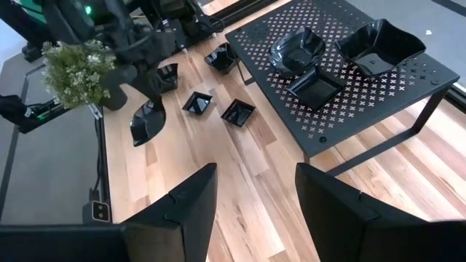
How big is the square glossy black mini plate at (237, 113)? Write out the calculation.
Physical size ≈ 5.9 cm
Edges: (230, 122), (245, 103)
Size in the image = √((245 - 230)² + (122 - 103)²) = 24 px
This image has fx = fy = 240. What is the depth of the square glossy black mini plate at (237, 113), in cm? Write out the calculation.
Depth = focal length × physical size / size in the image = 240 × 5.9 / 24 = 59.0 cm
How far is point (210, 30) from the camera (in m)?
0.745
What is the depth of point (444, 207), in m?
0.369
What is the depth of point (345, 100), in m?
0.339
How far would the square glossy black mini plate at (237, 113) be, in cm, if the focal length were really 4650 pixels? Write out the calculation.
Depth = focal length × physical size / size in the image = 4650 × 5.9 / 24 = 1143.1 cm
